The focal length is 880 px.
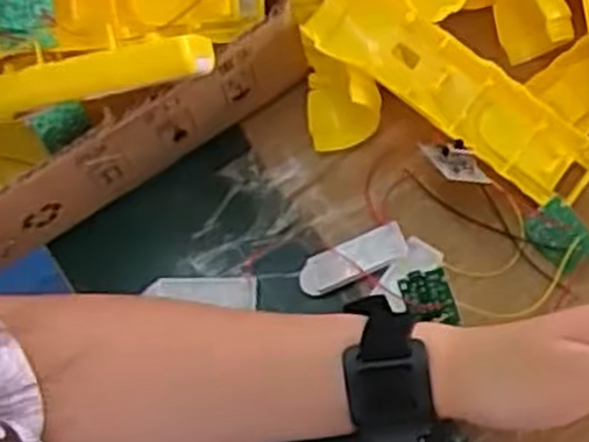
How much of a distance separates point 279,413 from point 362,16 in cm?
20.4

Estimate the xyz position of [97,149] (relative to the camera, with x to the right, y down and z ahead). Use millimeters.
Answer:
(-93, -34, 426)

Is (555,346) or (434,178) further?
(434,178)

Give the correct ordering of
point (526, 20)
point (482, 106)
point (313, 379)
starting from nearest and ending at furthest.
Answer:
point (313, 379) → point (482, 106) → point (526, 20)

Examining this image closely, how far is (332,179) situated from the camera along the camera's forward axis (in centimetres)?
47.7

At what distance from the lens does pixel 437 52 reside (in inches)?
17.35

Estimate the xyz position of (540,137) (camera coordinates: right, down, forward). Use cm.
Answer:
(12.5, -4.3, 44.0)

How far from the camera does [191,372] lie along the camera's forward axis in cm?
40.3

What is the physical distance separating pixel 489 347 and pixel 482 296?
0.302 ft

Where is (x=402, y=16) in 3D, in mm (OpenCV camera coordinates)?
(54, -102, 441)

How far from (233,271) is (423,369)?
0.454 feet

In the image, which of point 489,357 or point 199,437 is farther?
point 199,437

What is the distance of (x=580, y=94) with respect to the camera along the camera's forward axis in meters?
0.471

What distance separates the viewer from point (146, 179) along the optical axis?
1.574ft

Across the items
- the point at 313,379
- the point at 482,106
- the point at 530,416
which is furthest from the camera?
the point at 482,106

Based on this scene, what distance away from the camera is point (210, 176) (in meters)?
0.493

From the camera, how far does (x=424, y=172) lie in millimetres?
464

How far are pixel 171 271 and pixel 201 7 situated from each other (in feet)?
0.448

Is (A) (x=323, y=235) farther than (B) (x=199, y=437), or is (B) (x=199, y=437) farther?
(A) (x=323, y=235)

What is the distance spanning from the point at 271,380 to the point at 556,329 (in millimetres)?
129

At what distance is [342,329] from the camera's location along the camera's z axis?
1.275ft

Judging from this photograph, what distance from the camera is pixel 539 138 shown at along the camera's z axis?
0.440 m

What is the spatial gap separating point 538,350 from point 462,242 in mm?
122
